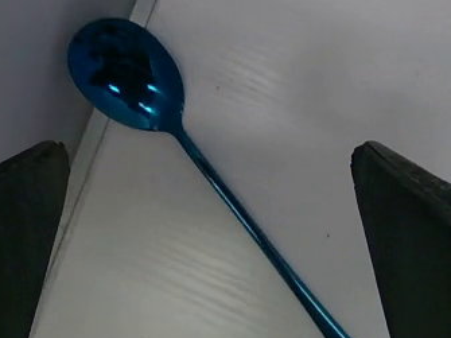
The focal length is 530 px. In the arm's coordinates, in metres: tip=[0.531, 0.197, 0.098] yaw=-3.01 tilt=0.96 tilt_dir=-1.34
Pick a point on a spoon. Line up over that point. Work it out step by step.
Spoon: pixel (124, 72)
Spot straight below the gripper: (240, 143)
Offset right in the image: about -0.045 m
Offset up in the image: about 0.030 m
Image right, in the arm's axes = (cos(yaw), sin(yaw)) = (cos(-3.01), sin(-3.01)) = (-0.991, -0.131)
Image up, in the arm's axes = (-sin(yaw), cos(yaw)) = (0.131, -0.991)
Move = offset right * image right + offset up * image up = -0.045 * (-0.991, -0.131) + 0.030 * (0.131, -0.991) = (0.049, -0.024) m
Goal = tip + move = (0.531, 0.197) + (0.049, -0.024) = (0.580, 0.173) m
Distance to move = sqrt(0.049^2 + (-0.024)^2) = 0.055 m
Lined up to begin with (within 0.02 m)? 0.055 >= 0.02, so no
